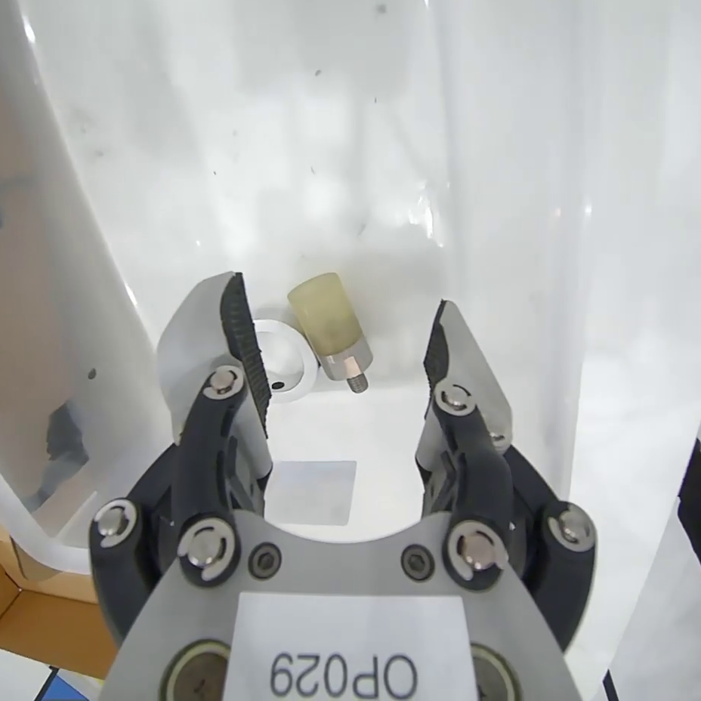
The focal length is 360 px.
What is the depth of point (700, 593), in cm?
132.1
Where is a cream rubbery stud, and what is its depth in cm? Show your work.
Location: (325, 329)
Endpoints: (308, 280), (359, 392)
Size in pixels = √((359 − 308)² + (392 − 280)²) = 123 px
Physical size ≈ 6.3 cm
Distance from the camera = focal length × physical size / size in pixels = 360 × 6.3 / 123 = 18.4 cm
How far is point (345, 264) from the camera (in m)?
0.171
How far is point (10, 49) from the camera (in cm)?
14.3
